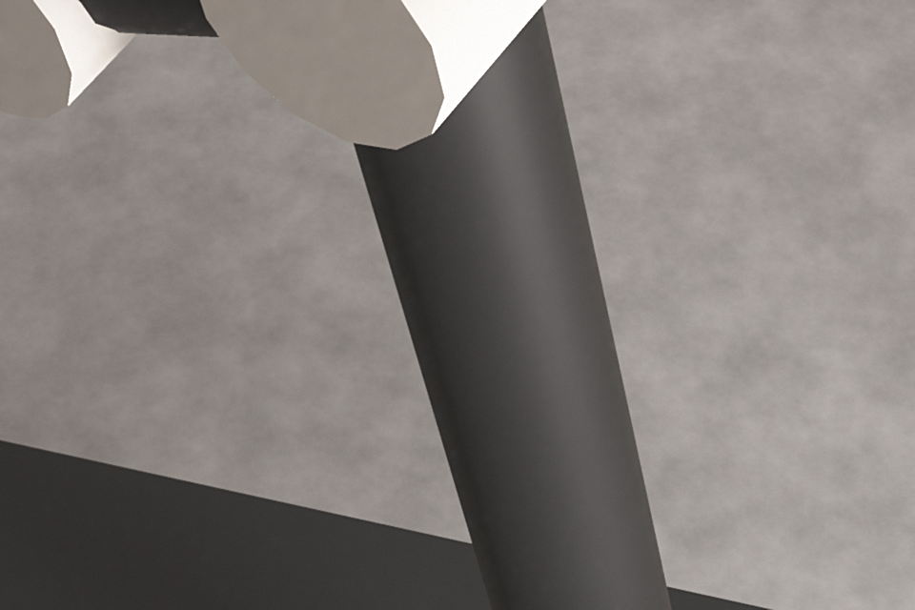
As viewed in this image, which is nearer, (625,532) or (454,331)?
(454,331)

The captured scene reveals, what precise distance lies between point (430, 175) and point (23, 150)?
1.945 meters

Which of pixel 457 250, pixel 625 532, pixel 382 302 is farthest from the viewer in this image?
pixel 382 302

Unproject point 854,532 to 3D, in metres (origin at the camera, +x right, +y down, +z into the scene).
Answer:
(0.350, 0.200, 2.360)

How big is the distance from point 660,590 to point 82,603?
0.458m

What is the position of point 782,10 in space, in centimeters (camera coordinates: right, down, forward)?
(33.0, -30.0, 272.1)

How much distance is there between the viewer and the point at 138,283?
2519mm

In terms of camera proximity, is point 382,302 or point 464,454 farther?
point 382,302

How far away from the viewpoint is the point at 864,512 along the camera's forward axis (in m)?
2.372

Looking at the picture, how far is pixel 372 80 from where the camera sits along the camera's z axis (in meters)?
0.672

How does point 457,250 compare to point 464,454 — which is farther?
point 464,454

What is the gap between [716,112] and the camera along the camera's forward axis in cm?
264.1

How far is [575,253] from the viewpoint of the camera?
0.760m

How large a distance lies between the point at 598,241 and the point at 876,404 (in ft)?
1.017

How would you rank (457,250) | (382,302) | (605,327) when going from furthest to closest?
(382,302) → (605,327) → (457,250)

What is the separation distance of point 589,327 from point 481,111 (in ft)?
0.339

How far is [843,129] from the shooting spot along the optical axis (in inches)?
103.50

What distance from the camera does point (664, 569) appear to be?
7.670 feet

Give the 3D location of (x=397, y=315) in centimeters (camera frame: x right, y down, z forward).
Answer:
(-5.6, 0.9, 249.7)

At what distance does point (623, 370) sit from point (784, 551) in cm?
23.5

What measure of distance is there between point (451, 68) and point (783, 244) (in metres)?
1.914

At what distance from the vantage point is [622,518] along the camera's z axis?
84.3cm

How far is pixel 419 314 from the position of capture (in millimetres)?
769
